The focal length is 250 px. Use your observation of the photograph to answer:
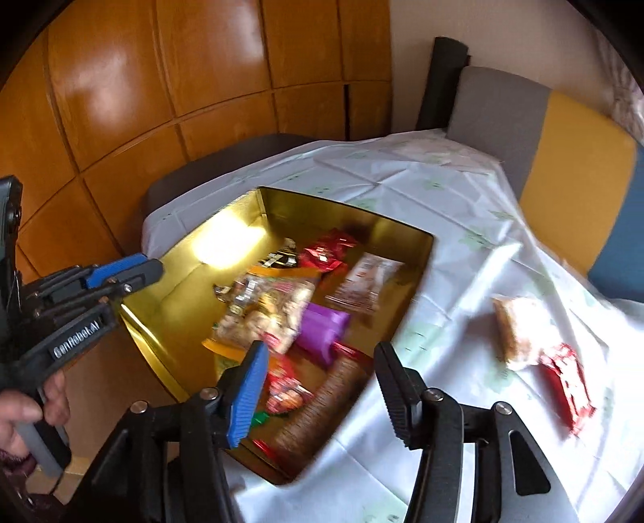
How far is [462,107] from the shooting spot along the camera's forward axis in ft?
2.132

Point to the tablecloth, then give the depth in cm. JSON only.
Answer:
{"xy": [443, 209], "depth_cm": 36.2}

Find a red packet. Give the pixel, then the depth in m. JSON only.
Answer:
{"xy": [326, 252], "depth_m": 0.287}

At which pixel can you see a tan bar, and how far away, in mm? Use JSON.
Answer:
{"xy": [517, 330], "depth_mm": 189}

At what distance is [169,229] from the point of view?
0.401m

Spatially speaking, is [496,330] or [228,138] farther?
[228,138]

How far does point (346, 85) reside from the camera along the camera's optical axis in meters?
0.892

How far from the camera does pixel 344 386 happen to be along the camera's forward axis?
6.66 inches

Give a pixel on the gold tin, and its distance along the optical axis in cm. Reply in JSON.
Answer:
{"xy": [407, 278], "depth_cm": 27.0}

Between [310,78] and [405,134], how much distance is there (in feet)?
1.598

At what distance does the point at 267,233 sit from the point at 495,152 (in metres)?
0.845

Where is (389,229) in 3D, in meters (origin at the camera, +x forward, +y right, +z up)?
(0.277, 0.081, 0.060)

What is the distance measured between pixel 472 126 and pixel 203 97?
96.3cm

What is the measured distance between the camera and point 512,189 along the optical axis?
0.625m

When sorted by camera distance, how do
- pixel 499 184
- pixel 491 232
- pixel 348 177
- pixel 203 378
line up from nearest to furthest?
1. pixel 203 378
2. pixel 491 232
3. pixel 348 177
4. pixel 499 184

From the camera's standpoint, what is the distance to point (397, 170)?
1.484 feet

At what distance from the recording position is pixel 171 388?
0.164 metres

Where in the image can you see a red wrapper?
[566,382]

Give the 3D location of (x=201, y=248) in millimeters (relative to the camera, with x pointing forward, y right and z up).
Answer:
(311, -164, 46)

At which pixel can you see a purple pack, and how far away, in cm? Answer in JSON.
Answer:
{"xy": [322, 330], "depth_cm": 20.1}

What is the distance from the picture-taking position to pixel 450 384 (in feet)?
0.619

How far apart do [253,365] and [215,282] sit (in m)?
0.225
